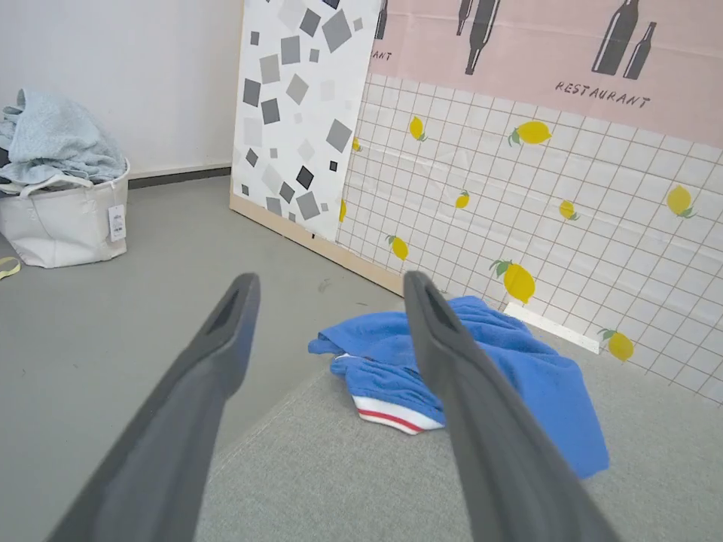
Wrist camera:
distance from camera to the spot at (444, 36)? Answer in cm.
87.5 cm
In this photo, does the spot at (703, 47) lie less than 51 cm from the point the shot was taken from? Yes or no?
no
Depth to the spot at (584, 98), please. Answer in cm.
78.9 cm
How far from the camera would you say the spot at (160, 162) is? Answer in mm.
1547 mm
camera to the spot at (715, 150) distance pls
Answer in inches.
28.2 in
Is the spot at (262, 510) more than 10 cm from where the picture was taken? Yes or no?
yes
